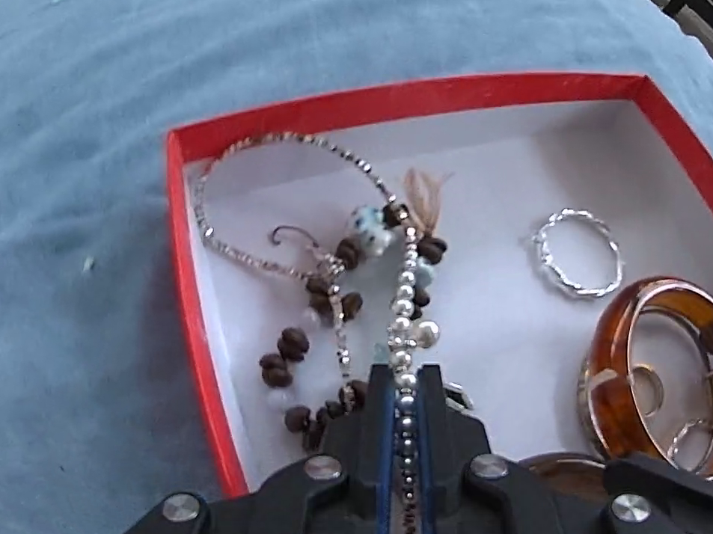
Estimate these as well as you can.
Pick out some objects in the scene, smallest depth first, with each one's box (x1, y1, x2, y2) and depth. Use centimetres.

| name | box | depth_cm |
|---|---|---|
| brown bead bracelet | [260, 236, 447, 451] | 13.0 |
| silver ring bracelet | [530, 207, 623, 300] | 16.5 |

